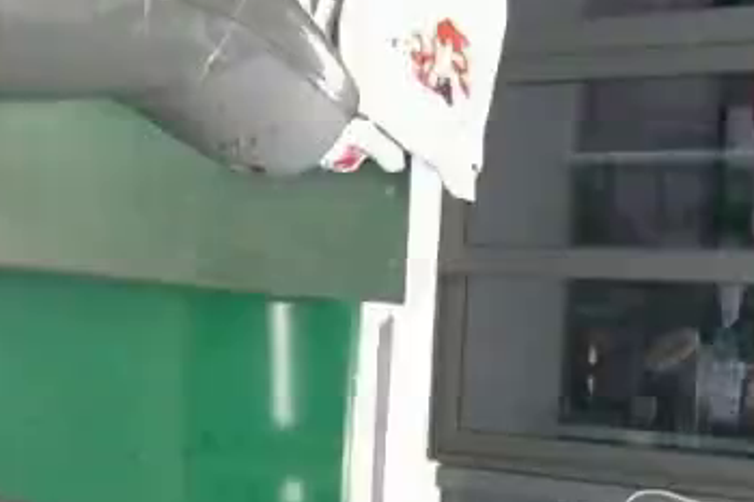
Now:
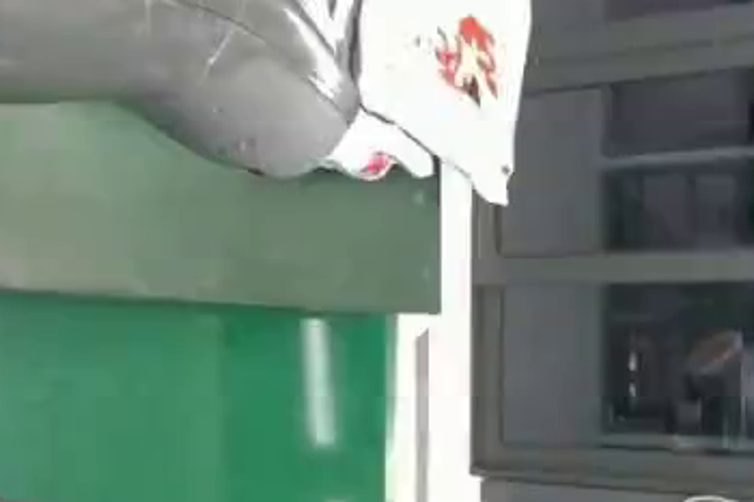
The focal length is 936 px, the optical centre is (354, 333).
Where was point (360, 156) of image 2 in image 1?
[334, 150]
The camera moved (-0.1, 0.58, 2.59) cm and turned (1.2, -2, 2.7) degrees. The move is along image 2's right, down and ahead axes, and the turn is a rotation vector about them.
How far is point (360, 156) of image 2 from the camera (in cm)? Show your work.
Match in image 1: (334, 150)
Lens distortion: small
Without the rotation = (334, 150) rotated by (-1.2, 2, -2.7) degrees = (359, 171)
Disparity in y = 171 − 156 = 15 px
Pixels from centre = 171 − 333 = -162 px
Depth = (focal length × move down − pixels from centre × move ahead) ÷ disparity = (936 × 0.58 − (-162) × 2.59) ÷ 15 = (542.88 − (-419.58)) ÷ 15 = 962.46 ÷ 15 = 64.2 cm
